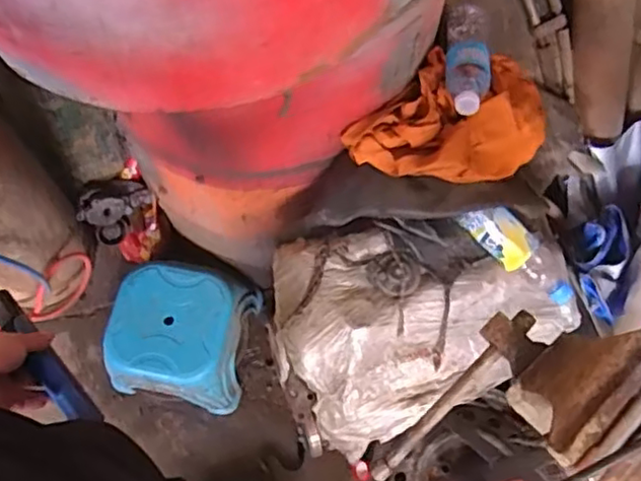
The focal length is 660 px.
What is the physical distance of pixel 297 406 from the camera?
1.057 meters

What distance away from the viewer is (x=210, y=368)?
1.291 m

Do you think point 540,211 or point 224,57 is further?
point 540,211

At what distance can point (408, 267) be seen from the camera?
98.7 centimetres

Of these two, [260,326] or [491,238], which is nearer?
[491,238]

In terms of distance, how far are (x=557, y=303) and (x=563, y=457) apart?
0.507 metres

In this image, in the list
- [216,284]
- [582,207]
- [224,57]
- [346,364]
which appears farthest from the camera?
[216,284]

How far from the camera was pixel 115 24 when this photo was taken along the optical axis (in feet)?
1.799

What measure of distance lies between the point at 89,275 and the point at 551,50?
108.3 centimetres

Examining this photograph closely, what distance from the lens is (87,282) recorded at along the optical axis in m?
1.519

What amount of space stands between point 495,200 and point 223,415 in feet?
2.677

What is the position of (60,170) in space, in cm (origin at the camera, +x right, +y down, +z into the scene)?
(-55.0, -14.7, 141.9)

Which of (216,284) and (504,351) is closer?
(504,351)

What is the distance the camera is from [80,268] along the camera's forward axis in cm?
152.1

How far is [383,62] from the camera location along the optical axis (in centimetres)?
84.4

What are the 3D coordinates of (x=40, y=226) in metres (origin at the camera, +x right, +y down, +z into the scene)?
(-0.545, -0.026, 1.304)

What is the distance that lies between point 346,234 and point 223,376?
0.477 metres

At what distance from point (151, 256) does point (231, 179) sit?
55.5cm

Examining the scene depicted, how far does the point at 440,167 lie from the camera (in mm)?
932

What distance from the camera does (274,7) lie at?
1.853 ft

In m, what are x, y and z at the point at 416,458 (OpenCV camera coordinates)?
(0.193, 0.437, 1.316)

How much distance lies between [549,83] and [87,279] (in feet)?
3.498

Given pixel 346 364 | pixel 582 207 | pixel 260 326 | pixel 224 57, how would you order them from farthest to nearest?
pixel 260 326 > pixel 582 207 > pixel 346 364 > pixel 224 57
